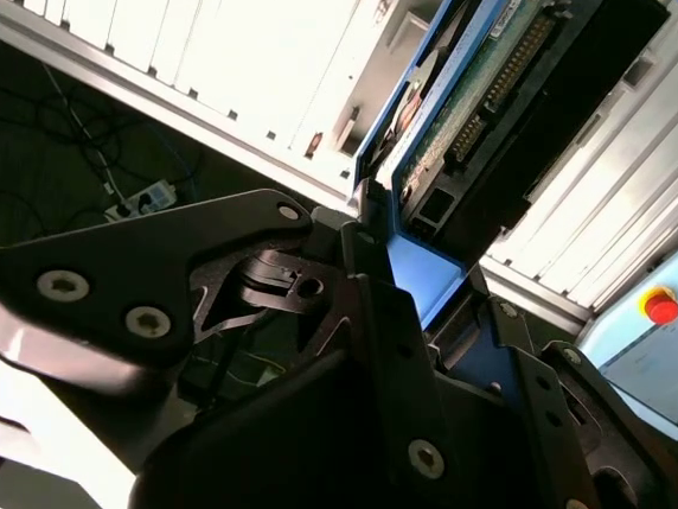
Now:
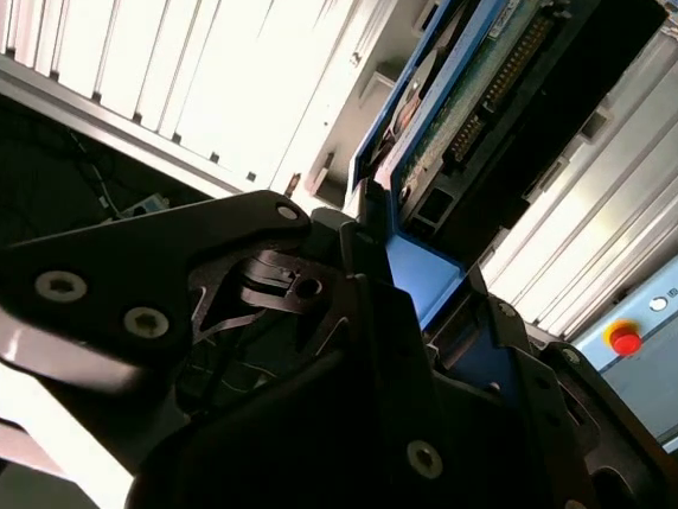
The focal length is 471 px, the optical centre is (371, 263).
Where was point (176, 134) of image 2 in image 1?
[192, 90]
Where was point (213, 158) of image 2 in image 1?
[232, 115]
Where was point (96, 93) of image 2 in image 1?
[109, 45]
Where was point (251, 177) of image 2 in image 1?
[271, 136]
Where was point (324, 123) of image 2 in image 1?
[348, 77]
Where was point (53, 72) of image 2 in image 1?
[64, 22]
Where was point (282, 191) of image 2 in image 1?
[302, 154]
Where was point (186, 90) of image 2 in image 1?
[204, 41]
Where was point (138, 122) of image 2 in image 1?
[152, 76]
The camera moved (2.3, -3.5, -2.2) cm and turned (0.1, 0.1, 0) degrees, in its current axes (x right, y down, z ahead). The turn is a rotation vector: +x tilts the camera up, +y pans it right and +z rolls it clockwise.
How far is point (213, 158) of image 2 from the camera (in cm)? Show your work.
In image 1: (232, 115)
Lens distortion: small
Without the rotation = (232, 115) rotated by (-0.1, -0.1, 0) degrees = (231, 116)
Shift in y = 116 - 158 = -42 px
Pixels from centre = 116 - 263 = -147 px
Depth = (focal length · move down - pixels from centre · move ahead) / shift = (471 · (-3.5) - (-147) · (-2.2)) / (-42) = (-1648.5 - 323.4) / (-42) = -1971.9 / (-42) = 47.0 cm
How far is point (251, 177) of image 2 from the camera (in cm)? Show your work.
In image 1: (271, 136)
Lens distortion: small
Without the rotation = (271, 136) rotated by (-0.1, -0.1, 0) degrees = (270, 137)
Shift in y = 137 - 177 = -40 px
Pixels from centre = 137 - 263 = -126 px
Depth = (focal length · move down - pixels from centre · move ahead) / shift = (471 · (-3.5) - (-126) · (-2.2)) / (-40) = (-1648.5 - 277.2) / (-40) = -1925.7 / (-40) = 48.1 cm
